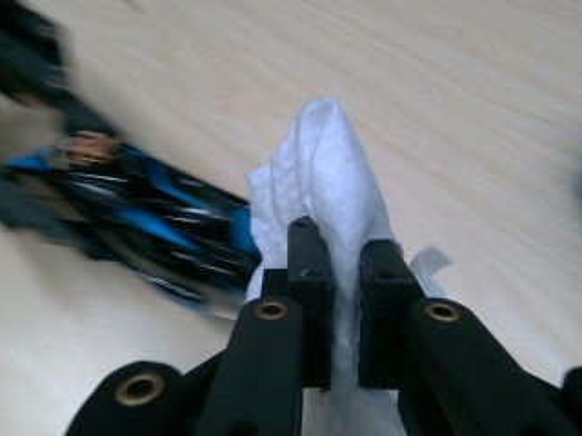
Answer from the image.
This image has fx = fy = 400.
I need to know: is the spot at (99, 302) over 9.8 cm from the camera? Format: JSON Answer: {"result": true}
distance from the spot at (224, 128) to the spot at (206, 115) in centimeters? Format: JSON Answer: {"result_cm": 1.7}
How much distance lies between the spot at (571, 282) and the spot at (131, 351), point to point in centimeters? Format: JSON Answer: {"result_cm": 20.1}
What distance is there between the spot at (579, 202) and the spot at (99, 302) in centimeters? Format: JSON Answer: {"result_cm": 24.7}
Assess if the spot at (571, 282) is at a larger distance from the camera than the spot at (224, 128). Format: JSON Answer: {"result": false}
